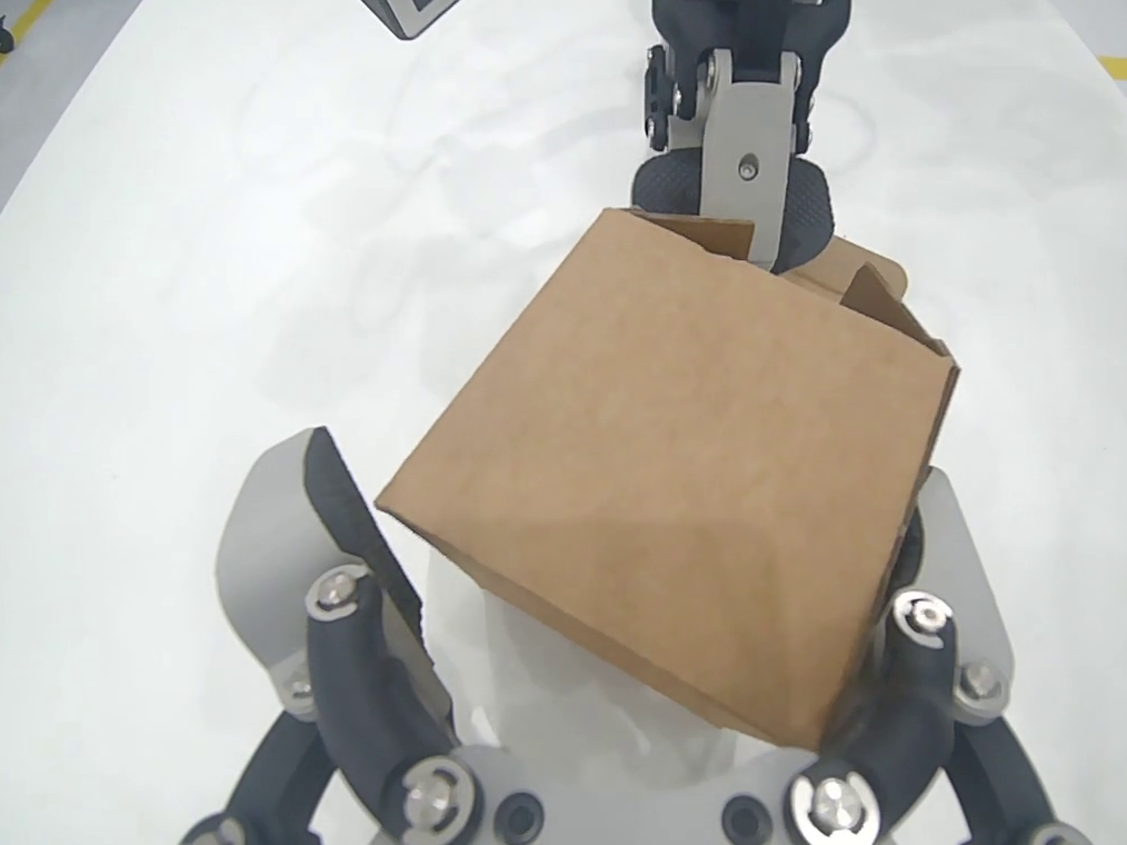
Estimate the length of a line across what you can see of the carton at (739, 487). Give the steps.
Physical size ≈ 8.3 cm
Opposite edges: (497, 345), (888, 574)
Size in the image = √((888 - 497)² + (574 - 345)²) = 453 px
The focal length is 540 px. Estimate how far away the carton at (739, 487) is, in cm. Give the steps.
Depth = focal length × physical size / size in the image = 540 × 8.3 / 453 = 9.9 cm
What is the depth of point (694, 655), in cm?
8.0
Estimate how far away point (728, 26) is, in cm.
12.4
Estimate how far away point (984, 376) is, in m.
0.202
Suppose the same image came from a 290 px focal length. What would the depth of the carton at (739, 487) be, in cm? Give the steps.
Depth = focal length × physical size / size in the image = 290 × 8.3 / 453 = 5.3 cm
